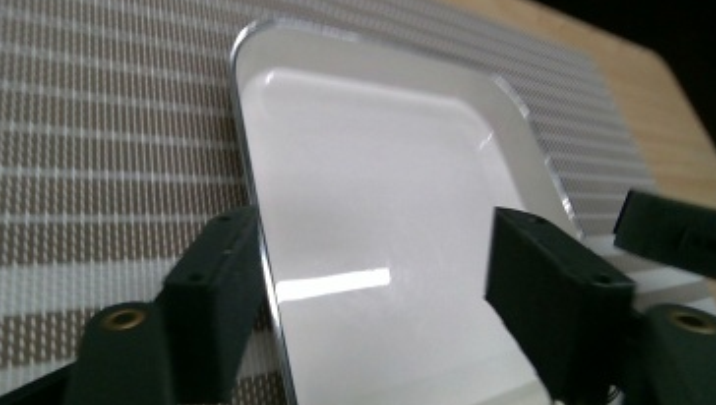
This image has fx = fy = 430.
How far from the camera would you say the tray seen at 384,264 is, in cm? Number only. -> 15.3
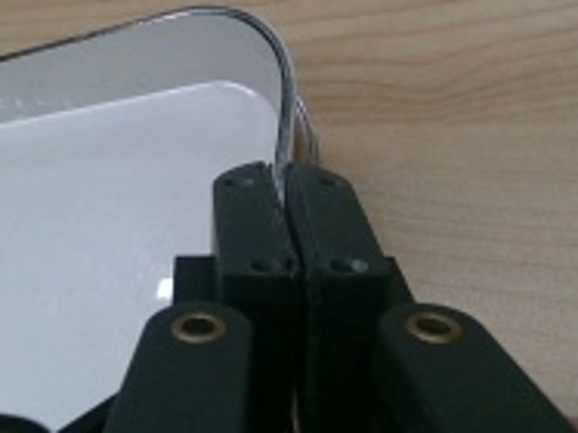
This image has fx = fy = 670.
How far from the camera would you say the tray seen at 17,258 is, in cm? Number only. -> 17.4
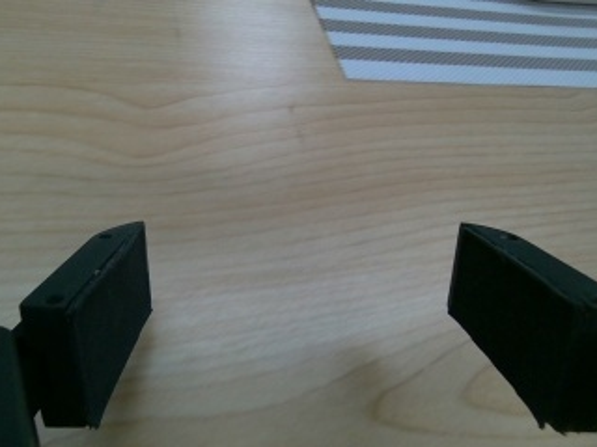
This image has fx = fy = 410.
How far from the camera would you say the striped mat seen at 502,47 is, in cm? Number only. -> 23.7
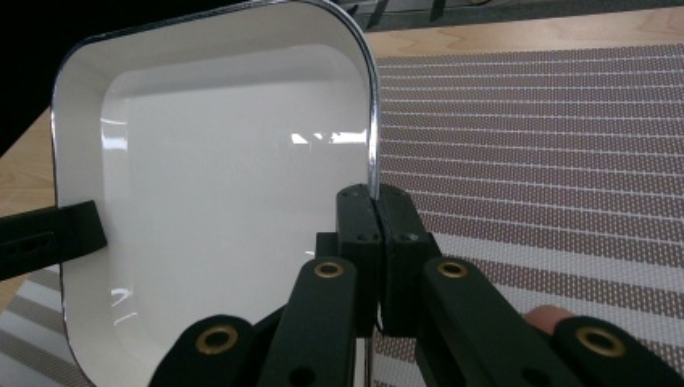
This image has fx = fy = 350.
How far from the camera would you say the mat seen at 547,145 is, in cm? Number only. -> 20.1
